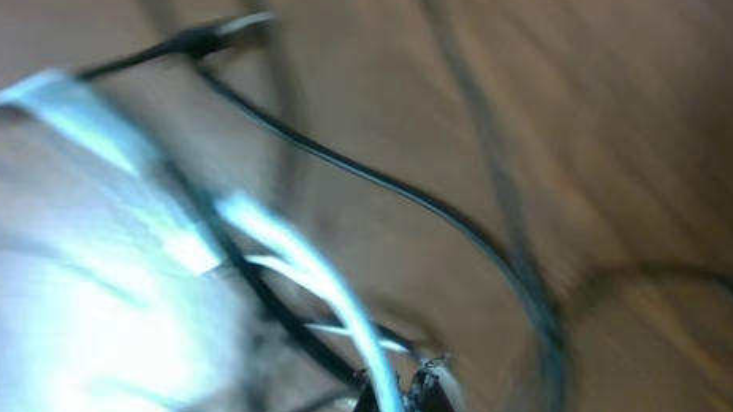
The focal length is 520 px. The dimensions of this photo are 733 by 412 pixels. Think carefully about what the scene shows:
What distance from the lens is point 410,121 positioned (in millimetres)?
255

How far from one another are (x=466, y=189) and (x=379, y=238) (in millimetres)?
50

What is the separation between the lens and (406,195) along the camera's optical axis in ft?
0.837

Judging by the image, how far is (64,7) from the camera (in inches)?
10.23

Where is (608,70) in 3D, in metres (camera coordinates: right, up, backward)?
(0.120, 0.067, -0.252)

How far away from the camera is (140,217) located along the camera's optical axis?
0.851 ft

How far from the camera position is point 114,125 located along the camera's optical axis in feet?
0.851

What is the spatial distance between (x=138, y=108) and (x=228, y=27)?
0.194 ft

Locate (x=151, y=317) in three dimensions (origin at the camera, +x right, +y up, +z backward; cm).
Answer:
(-10.7, -5.6, -25.9)

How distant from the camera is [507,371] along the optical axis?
0.254 m

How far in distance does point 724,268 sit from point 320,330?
20.8 centimetres

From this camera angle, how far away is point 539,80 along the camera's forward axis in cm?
25.3

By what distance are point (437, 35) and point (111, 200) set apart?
7.08 inches

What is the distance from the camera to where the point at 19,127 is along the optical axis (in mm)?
261

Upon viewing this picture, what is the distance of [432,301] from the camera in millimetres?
255

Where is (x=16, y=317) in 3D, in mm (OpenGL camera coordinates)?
(-175, -56, -262)

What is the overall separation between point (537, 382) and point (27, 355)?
259 millimetres

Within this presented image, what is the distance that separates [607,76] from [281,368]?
8.61 inches
